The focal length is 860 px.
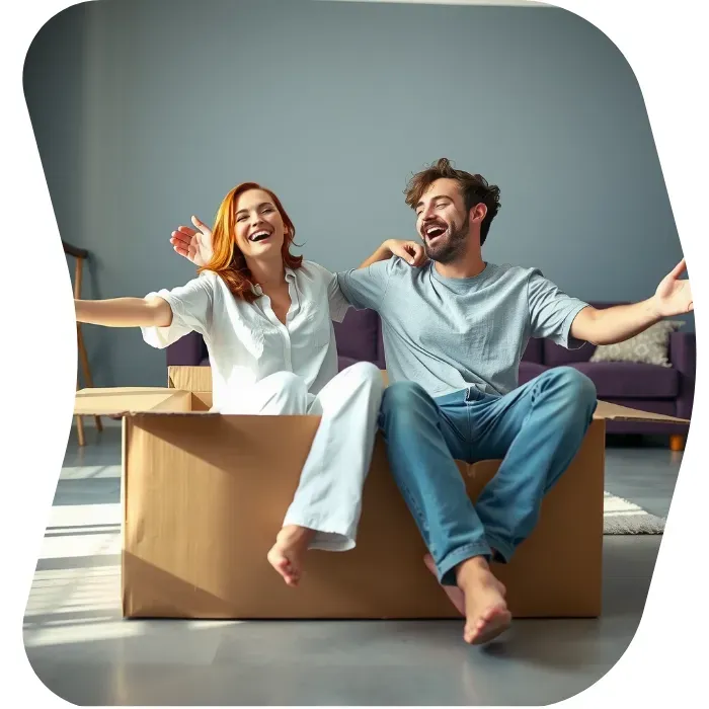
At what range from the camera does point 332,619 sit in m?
1.20

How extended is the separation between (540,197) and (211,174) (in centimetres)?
84

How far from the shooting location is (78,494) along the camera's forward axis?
204cm

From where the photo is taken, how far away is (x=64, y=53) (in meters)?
1.31

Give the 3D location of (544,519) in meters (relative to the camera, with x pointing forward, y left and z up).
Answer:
(1.21, -0.27, -0.23)

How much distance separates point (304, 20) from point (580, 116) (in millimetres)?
614

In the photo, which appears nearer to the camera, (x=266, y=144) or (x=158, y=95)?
(x=158, y=95)

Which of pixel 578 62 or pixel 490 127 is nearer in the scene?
pixel 578 62

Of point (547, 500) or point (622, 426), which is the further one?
point (622, 426)

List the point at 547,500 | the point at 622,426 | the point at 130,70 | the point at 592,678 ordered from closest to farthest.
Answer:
the point at 592,678 < the point at 547,500 < the point at 130,70 < the point at 622,426

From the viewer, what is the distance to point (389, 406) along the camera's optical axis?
3.80 ft

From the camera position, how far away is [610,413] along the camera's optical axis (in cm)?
124

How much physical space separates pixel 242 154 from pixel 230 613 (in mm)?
1041

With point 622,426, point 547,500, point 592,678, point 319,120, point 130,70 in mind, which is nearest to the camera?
point 592,678

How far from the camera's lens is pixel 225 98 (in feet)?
5.59

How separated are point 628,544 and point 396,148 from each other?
984mm

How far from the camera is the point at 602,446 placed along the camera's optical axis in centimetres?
121

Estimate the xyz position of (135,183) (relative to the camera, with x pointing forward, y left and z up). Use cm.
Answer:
(149, 38, 30)

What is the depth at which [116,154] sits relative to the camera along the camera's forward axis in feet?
4.91

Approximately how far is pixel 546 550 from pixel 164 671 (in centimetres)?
54

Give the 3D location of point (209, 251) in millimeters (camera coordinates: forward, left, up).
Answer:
(1517, 256, 181)

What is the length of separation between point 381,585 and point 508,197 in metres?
1.26

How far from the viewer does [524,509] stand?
1.14 metres
